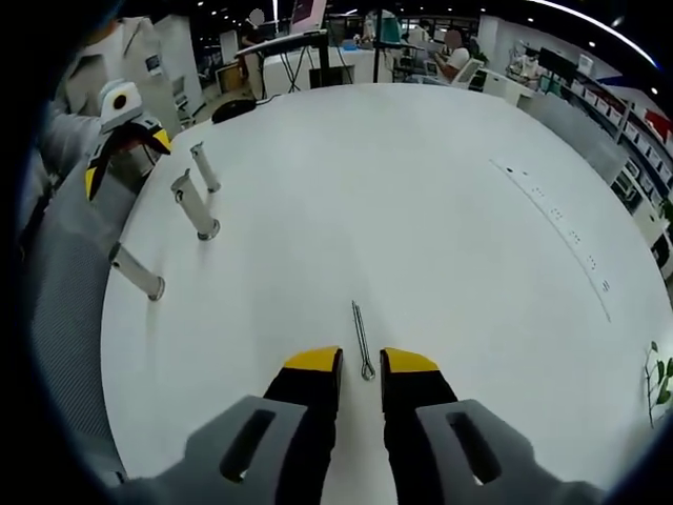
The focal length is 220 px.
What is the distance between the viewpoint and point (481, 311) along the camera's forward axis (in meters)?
0.143

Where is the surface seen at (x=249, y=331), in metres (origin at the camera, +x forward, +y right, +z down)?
(0.138, -0.070, 0.054)

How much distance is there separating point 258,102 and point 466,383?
644 millimetres

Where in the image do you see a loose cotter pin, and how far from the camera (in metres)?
(361, 335), 0.138 metres

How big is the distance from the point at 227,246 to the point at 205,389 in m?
0.124

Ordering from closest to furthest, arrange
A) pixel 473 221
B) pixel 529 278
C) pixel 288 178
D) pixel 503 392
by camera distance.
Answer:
pixel 503 392 < pixel 529 278 < pixel 473 221 < pixel 288 178

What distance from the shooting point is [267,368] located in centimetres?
12.4

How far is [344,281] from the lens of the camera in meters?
0.160

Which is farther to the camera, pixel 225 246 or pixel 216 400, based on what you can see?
pixel 225 246

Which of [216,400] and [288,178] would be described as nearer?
[216,400]

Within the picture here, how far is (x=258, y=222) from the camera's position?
195 millimetres

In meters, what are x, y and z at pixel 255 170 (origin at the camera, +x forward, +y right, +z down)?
(0.246, -0.118, -0.104)

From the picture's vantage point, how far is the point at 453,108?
1.308 ft

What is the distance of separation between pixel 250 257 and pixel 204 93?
18.813 feet

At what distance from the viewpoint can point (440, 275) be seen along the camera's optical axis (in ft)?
0.530

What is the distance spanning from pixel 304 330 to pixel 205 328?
3.15 inches

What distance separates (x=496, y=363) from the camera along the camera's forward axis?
119 millimetres

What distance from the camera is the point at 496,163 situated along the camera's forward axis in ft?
0.859
